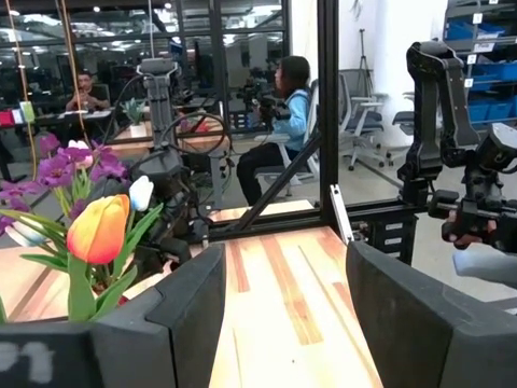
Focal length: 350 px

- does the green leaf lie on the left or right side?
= left
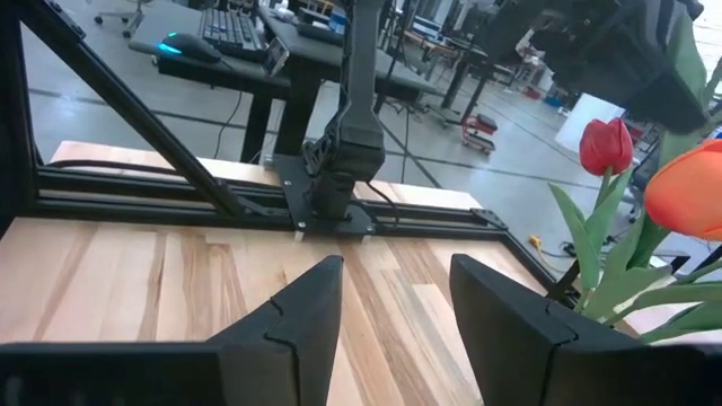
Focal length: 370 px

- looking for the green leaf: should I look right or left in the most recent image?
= right
